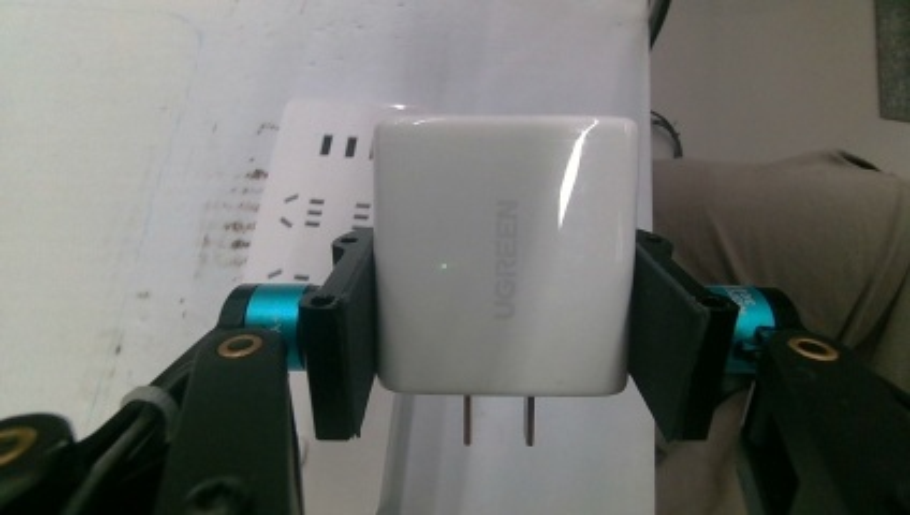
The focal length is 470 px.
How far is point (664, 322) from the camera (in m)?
0.081
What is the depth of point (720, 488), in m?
0.363
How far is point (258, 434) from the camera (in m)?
0.055
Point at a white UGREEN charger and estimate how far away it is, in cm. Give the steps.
Pixel: (503, 245)
Edges: (500, 393), (507, 118)
Span in the image = √((507 − 500)² + (393 − 118)²) = 275 px
Real span ≈ 5.3 cm
Distance from the camera = focal length × real span / span in the image = 470 × 5.3 / 275 = 9.1 cm
